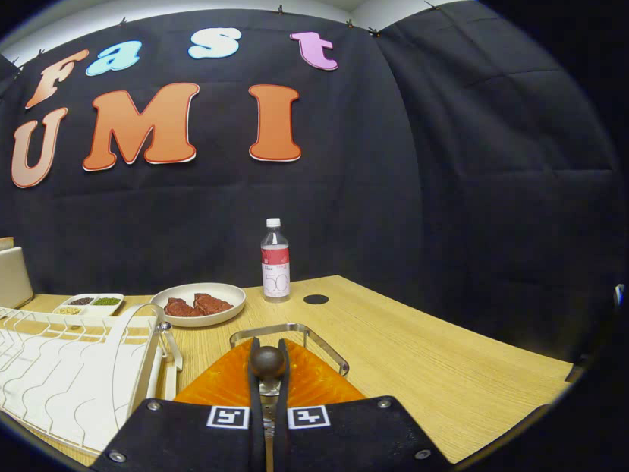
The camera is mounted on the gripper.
Question: which one is more distant the bottle at (x=275, y=260) or the tabletop at (x=419, y=351)
Answer: The bottle.

Question: Which one's nearer, the surface at (x=352, y=320) or the surface at (x=479, y=244)?
Answer: The surface at (x=352, y=320).

Question: Between the tabletop at (x=419, y=351) and the bottle at (x=275, y=260), what's the distance?
Answer: 322 mm.

Question: distance camera the surface at (x=265, y=216)
Answer: 662 mm.

Question: Report the depth value at the surface at (x=149, y=142).
Answer: 515 mm.

Question: how much further back is the surface at (x=284, y=233) compared to the surface at (x=394, y=329)
Answer: 337 mm.

